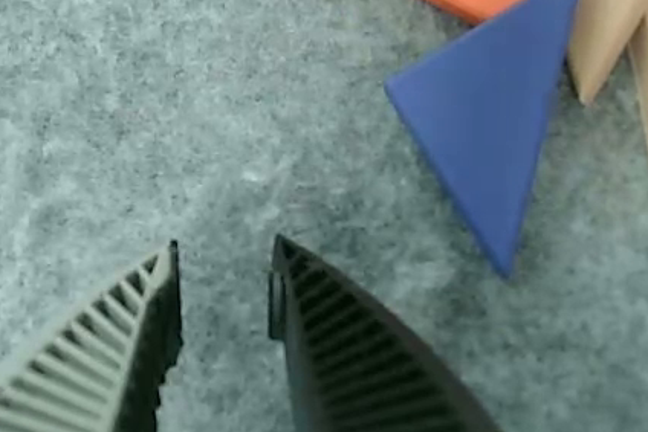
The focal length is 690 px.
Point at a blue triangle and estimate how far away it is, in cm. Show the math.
Pixel: (473, 104)
Edge pixels: (389, 82), (547, 122)
Apparent size = √((547 − 389)² + (122 − 82)²) = 163 px
True size ≈ 3.3 cm
Distance = focal length × true size / apparent size = 690 × 3.3 / 163 = 14.0 cm
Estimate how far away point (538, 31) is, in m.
0.143
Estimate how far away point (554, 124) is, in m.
0.155
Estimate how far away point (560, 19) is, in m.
0.142
